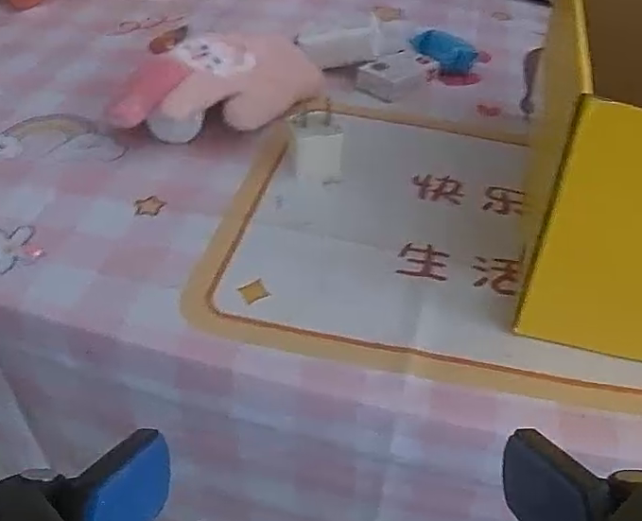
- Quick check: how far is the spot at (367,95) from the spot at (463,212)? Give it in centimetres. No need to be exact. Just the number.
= 13
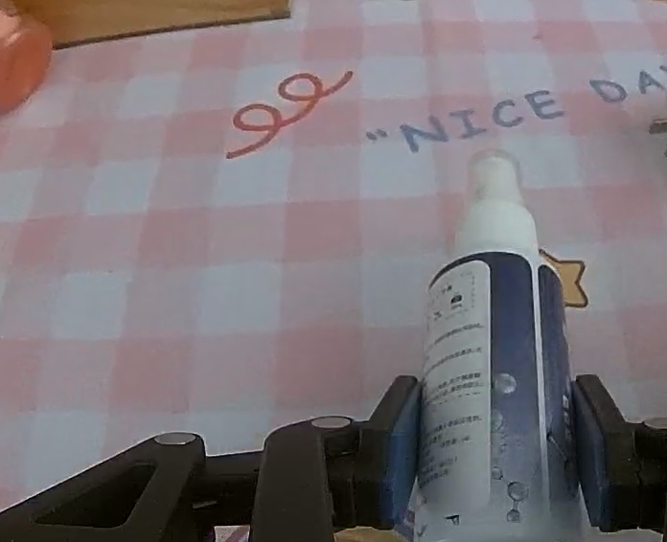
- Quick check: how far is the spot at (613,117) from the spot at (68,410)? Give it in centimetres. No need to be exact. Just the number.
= 22
